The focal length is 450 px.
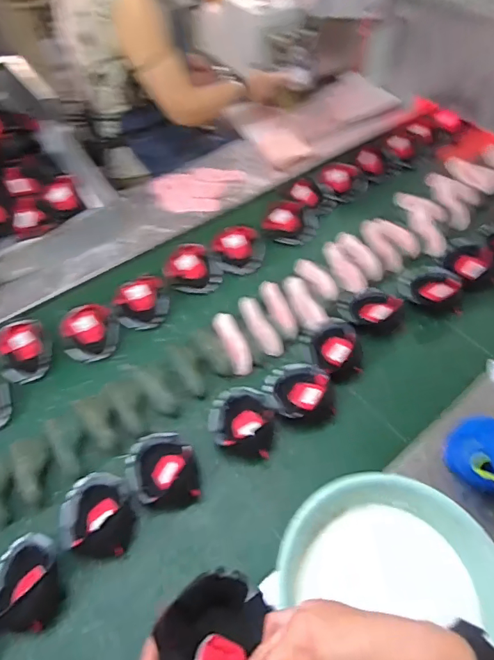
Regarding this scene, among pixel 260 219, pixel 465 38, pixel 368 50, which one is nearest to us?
pixel 260 219

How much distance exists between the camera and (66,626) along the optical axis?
68.9 centimetres

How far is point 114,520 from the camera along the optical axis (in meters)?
0.735

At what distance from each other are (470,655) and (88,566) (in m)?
0.591

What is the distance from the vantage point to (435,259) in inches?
46.36

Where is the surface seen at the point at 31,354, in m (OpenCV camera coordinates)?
(-0.449, 0.050, 0.941)

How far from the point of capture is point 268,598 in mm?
697

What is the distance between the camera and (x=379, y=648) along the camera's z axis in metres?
0.310

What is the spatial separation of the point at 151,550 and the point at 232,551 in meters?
0.135

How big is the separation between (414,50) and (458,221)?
0.659 meters

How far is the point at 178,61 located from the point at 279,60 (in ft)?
1.376

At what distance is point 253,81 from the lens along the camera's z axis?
1.412 m

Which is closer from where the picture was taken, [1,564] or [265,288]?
[1,564]

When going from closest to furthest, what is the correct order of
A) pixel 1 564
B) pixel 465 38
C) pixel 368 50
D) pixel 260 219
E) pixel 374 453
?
pixel 1 564 < pixel 374 453 < pixel 260 219 < pixel 465 38 < pixel 368 50

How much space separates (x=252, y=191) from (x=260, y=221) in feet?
0.443

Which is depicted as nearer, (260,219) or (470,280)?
(470,280)

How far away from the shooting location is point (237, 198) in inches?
49.38

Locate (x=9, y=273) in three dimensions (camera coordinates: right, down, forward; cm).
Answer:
(-53.4, -12.7, 101.3)

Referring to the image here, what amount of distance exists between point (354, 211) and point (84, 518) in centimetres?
104.6

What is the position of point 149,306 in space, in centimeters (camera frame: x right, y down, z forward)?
(-22.5, -5.4, 104.0)

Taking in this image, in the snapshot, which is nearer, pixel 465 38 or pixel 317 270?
pixel 317 270

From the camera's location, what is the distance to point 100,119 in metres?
1.255

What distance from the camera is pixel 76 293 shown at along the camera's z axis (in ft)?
3.427
